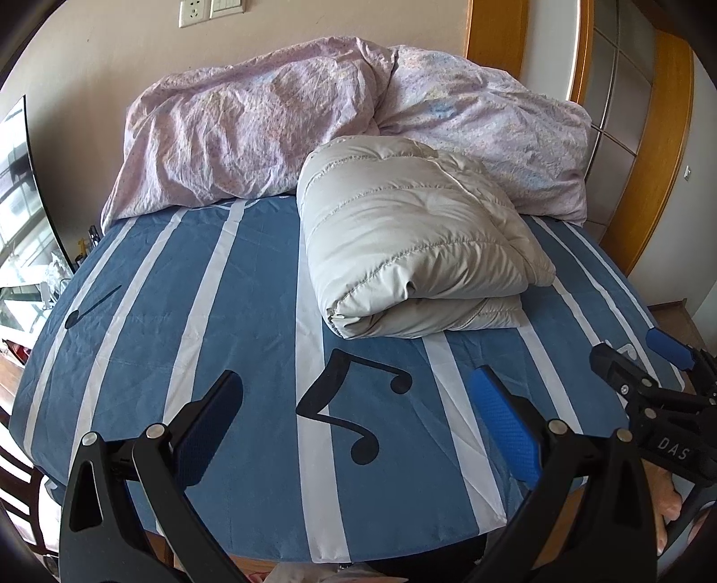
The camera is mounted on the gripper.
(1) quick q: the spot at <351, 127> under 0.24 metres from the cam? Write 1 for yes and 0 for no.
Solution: 0
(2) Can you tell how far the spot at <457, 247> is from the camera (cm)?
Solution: 21.7 centimetres
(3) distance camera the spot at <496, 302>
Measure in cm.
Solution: 28.0 centimetres
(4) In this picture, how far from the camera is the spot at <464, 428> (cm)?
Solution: 21.6 centimetres
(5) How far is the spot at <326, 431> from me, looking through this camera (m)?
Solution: 0.211 metres
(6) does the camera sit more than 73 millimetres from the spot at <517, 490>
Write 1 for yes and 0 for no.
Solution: 1
